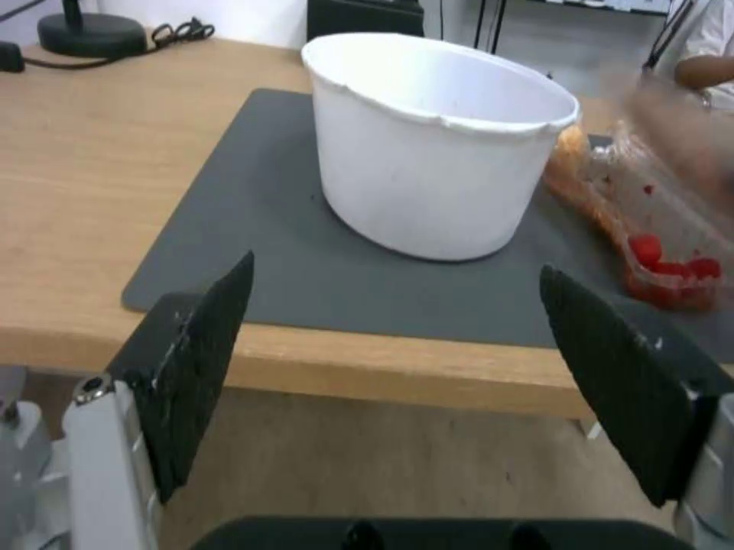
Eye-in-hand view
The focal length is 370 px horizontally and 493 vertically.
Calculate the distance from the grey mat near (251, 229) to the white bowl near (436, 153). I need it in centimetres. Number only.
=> 15.0
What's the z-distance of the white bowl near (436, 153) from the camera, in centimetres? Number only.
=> 24.3
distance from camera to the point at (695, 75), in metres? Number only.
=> 1.607
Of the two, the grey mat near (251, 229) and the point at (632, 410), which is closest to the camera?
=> point at (632, 410)
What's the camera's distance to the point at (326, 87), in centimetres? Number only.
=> 26.4
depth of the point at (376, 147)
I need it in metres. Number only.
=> 0.254
